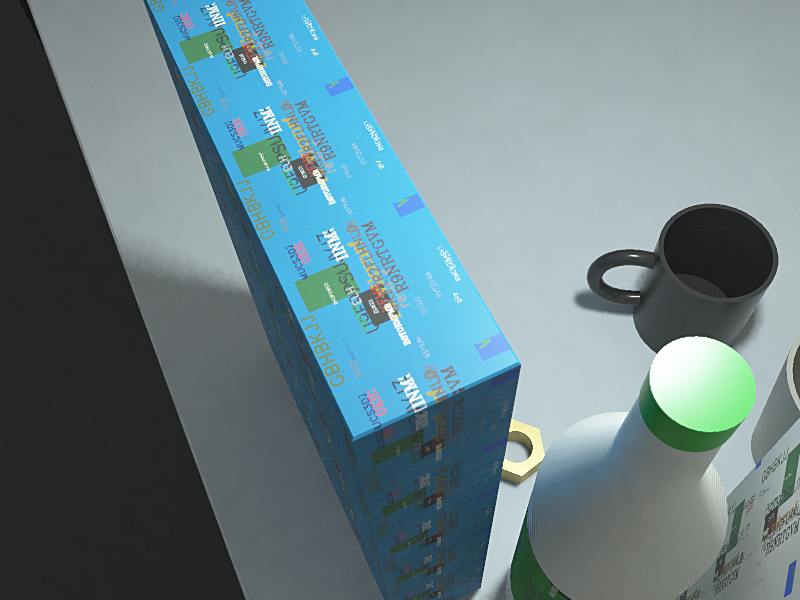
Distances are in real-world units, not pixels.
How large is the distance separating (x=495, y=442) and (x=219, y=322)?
0.348m

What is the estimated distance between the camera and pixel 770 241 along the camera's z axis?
1.772 feet

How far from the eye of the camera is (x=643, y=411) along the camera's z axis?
10.81 inches

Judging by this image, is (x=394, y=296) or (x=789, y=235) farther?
(x=789, y=235)

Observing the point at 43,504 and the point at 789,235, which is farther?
the point at 43,504

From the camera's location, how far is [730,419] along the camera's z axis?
258 mm

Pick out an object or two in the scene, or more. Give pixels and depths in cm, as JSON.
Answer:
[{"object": "mug", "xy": [706, 265], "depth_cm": 60.6}]

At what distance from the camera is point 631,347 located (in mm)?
601

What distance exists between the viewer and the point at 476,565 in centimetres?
47.1

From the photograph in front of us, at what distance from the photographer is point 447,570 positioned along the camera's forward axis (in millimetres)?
449

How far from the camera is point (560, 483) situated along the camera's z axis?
1.144 feet

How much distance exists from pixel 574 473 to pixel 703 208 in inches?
10.73

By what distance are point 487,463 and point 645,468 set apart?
2.34 inches

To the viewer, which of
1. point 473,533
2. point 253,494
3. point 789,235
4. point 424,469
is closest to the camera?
point 424,469

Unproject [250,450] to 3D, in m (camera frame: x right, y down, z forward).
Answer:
(-0.095, 0.095, 0.577)

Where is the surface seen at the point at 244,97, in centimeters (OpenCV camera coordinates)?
(-5.4, -7.0, 31.6)

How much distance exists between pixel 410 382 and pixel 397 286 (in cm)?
3.2

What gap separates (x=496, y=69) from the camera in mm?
725
